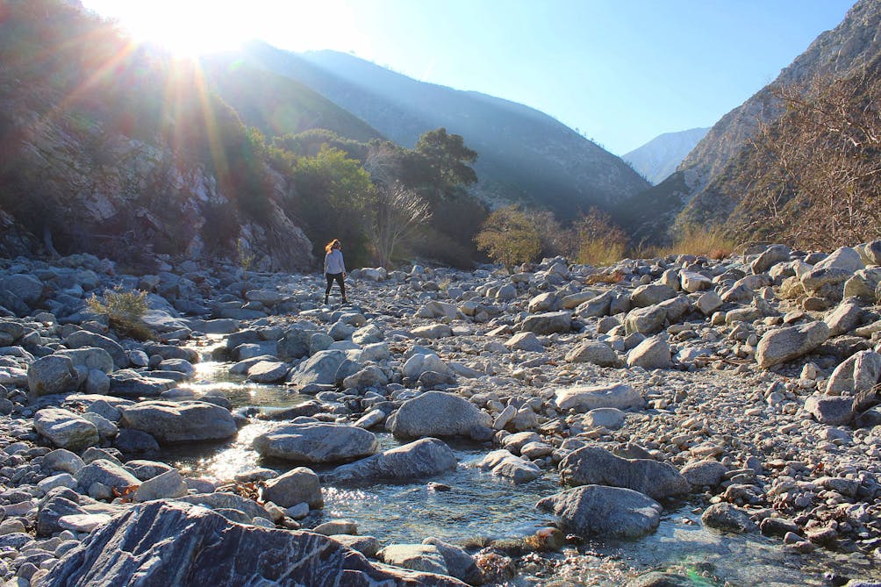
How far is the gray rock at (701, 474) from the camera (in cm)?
413.7
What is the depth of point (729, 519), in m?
3.555
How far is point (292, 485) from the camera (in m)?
3.754
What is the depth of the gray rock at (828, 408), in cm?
465.6
